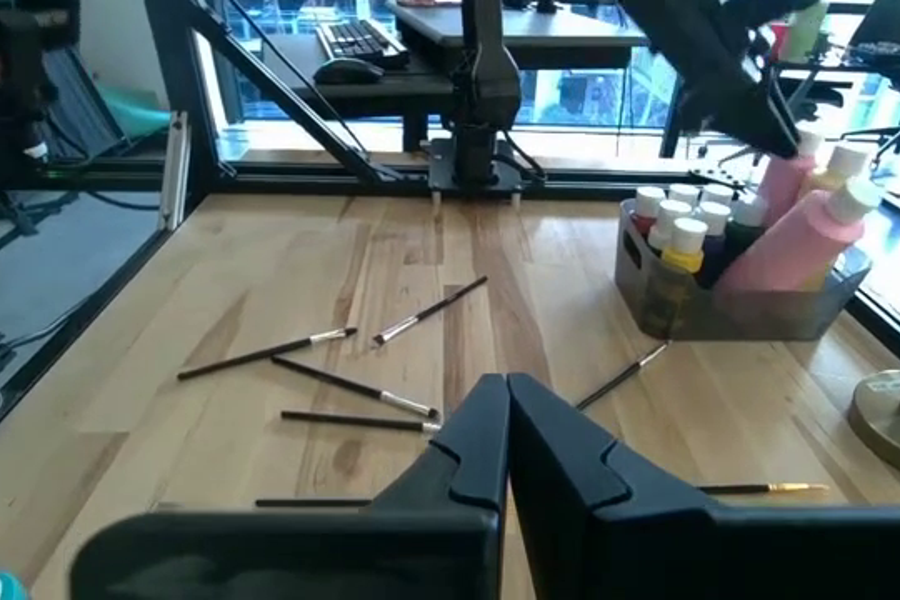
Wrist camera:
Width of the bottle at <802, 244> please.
around 5.1 cm
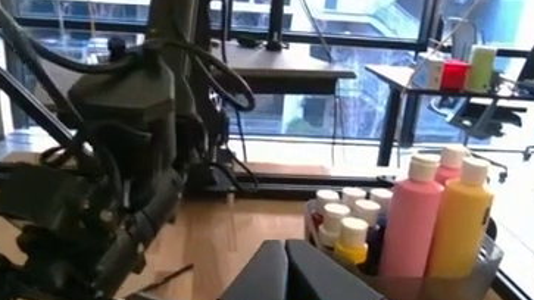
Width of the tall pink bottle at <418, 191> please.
around 4.7 cm
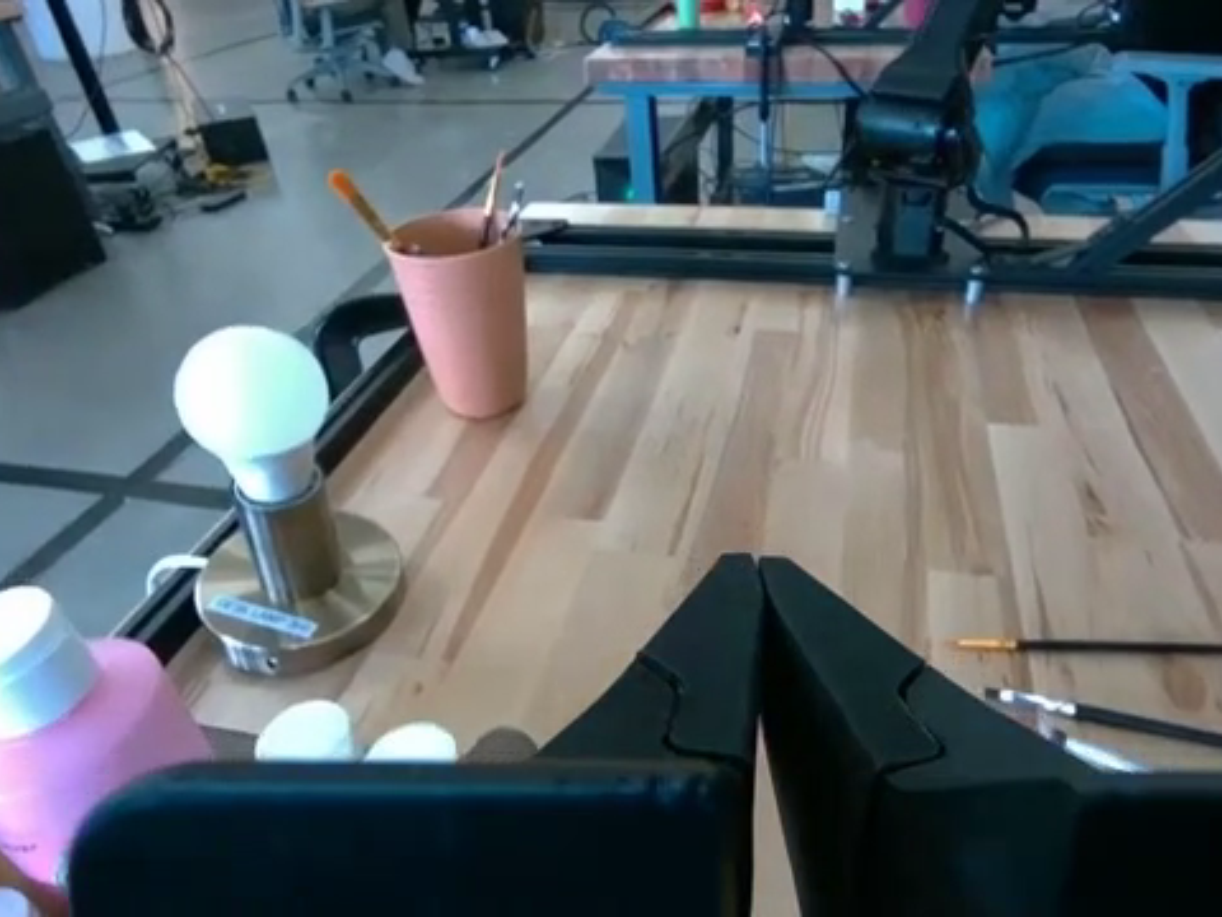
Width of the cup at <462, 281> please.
around 7.4 cm
